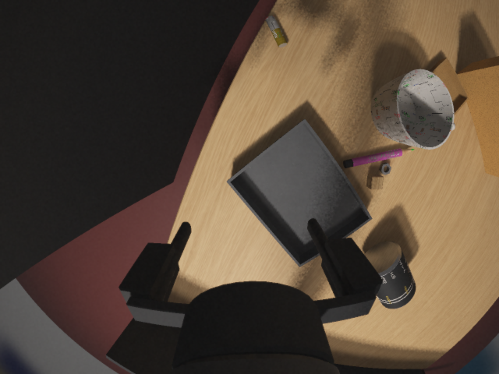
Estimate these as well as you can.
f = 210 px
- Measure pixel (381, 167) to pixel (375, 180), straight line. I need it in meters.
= 0.025
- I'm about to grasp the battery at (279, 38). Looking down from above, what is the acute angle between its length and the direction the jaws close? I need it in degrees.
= 71
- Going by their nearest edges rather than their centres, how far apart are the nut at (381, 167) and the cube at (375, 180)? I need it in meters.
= 0.005
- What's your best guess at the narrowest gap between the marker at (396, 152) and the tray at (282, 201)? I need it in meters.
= 0.008
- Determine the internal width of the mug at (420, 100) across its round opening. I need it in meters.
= 0.090
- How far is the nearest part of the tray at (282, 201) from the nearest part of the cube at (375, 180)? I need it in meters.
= 0.021
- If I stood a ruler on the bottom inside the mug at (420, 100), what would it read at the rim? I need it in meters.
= 0.083
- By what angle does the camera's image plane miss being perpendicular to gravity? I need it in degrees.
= 17
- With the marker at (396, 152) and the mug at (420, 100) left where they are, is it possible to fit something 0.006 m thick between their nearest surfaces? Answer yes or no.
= Yes.
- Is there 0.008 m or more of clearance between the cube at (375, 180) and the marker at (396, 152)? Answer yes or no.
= Yes.
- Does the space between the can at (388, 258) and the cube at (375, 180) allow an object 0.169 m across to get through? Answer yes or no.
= No.
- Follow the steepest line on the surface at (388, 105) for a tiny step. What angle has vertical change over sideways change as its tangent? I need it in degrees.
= 88
